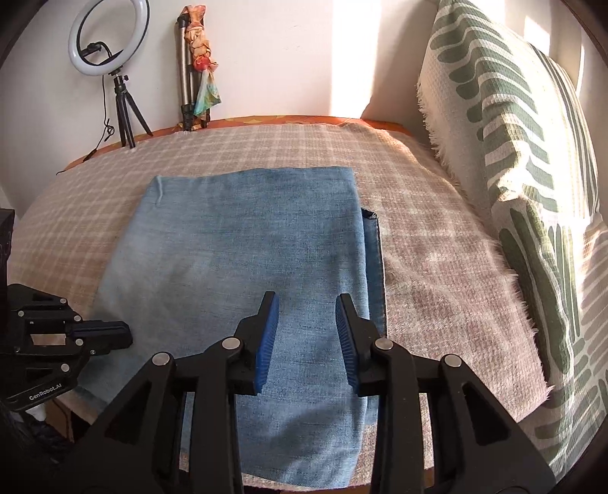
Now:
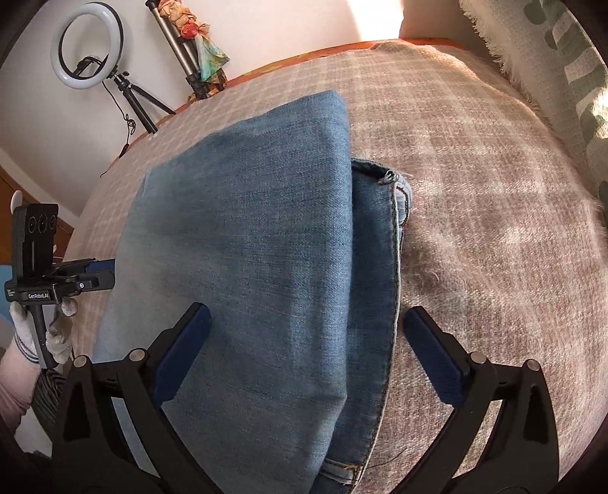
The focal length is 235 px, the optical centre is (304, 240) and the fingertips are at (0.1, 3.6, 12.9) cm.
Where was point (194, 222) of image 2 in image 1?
[236, 230]
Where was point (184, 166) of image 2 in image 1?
[223, 185]
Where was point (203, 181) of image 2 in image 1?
[252, 199]
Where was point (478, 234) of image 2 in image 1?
[412, 256]
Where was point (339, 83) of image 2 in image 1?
[316, 151]
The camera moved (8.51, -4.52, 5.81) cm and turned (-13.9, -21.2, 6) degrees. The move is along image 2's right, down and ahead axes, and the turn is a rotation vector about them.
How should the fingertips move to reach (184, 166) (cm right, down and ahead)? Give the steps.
In image 1: (223, 185)
Lens distortion: too large to triangulate
Depth ≈ 15.2 cm
Right of the camera ≈ -9.0 cm
Down from the camera ≈ -5.5 cm
Offset = (right, down, depth) - fingertips = (-9.0, -5.5, 15.2) - (0.1, 3.6, 12.9) = (-9.1, -9.1, 2.3) cm
Between the fingers? no
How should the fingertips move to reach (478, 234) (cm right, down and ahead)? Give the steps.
In image 1: (412, 256)
Lens distortion: too large to triangulate
Depth ≈ 11.2 cm
Right of the camera ≈ 10.4 cm
Down from the camera ≈ -0.3 cm
Offset = (right, down, depth) - fingertips = (10.4, -0.3, 11.2) - (0.1, 3.6, 12.9) = (10.3, -3.9, -1.7) cm
Between the fingers? no
